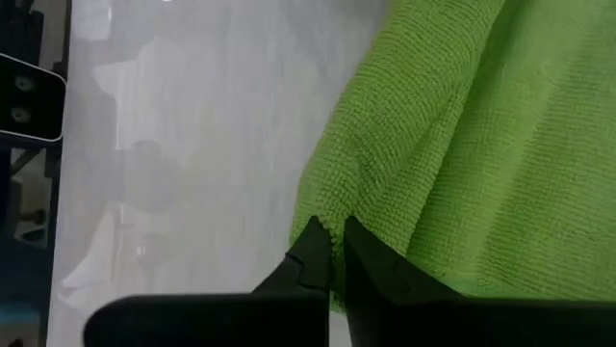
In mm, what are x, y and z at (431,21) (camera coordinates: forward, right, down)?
(111, 43, -54)

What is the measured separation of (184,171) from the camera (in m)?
0.163

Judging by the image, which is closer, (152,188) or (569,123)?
(569,123)

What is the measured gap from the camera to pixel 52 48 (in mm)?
194

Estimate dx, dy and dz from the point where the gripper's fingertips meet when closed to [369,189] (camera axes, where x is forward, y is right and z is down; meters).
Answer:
(0.001, 0.010, -0.013)

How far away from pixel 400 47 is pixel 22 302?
247 mm

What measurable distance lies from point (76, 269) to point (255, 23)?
0.168 m

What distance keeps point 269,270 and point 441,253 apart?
7.4cm

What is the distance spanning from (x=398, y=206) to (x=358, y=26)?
8.8 centimetres

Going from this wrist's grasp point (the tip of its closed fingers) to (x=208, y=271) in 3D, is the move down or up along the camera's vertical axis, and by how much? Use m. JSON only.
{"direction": "down", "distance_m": 0.029}

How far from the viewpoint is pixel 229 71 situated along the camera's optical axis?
0.163m

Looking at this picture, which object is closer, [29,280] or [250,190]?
[250,190]

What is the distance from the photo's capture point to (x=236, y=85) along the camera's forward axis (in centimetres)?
16.1

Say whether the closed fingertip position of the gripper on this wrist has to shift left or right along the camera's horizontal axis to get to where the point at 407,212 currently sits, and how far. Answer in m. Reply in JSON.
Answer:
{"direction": "right", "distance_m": 0.025}

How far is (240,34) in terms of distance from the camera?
164 millimetres

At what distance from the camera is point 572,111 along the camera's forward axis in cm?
11.4

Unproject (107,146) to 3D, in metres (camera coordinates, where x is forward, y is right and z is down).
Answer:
(0.179, -0.117, -0.016)

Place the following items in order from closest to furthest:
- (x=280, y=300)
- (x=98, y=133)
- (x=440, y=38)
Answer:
1. (x=280, y=300)
2. (x=440, y=38)
3. (x=98, y=133)

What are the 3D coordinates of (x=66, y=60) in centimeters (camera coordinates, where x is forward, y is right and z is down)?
(19.6, -15.3, -7.2)

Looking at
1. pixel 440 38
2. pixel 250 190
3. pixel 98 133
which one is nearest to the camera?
pixel 440 38

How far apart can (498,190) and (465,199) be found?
0.042 ft

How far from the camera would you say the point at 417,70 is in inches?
4.31

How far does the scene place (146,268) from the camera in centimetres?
16.2

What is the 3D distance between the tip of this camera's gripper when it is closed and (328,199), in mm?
12

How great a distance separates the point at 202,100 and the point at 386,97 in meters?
0.101

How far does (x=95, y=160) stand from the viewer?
0.592ft

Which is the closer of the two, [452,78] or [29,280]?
[452,78]
